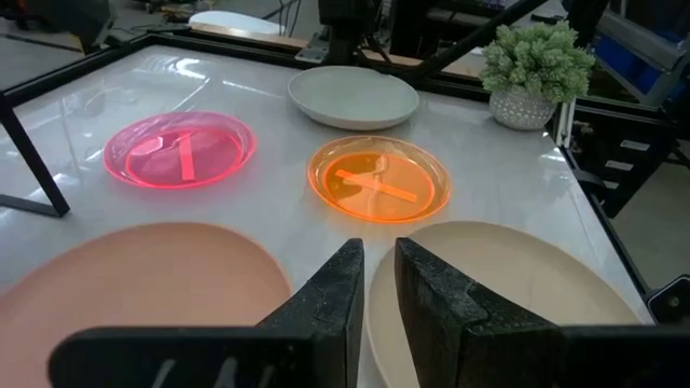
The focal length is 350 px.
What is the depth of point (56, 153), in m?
0.376
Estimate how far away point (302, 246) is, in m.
0.312
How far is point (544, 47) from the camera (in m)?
0.464
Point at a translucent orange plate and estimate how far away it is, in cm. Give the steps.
Location: (377, 177)
Opposite edges: (311, 161), (449, 196)
Apparent size = sqrt((449 - 311)^2 + (196 - 161)^2) = 142 px
Physical size: about 15.7 cm
Depth = focal length * physical size / apparent size = 350 * 15.7 / 142 = 38.7 cm
